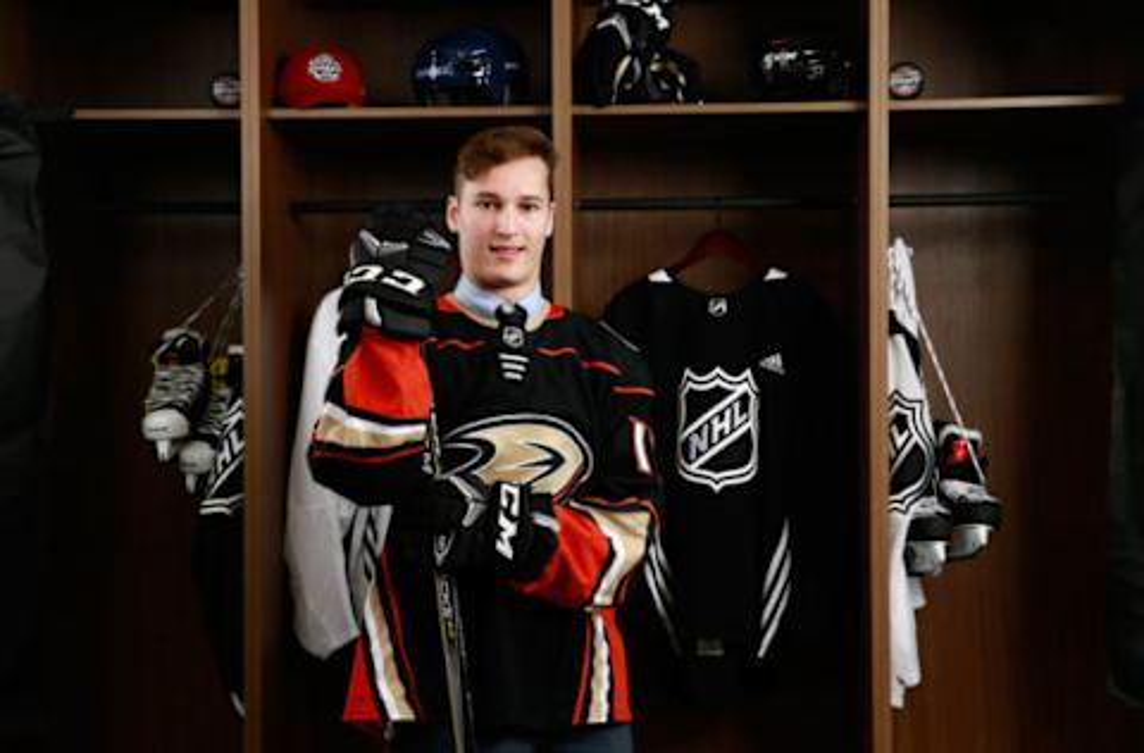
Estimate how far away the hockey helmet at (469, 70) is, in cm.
267.6
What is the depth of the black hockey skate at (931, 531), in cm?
258.8
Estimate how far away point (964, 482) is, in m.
2.623
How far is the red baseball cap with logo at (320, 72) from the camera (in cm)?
268.2
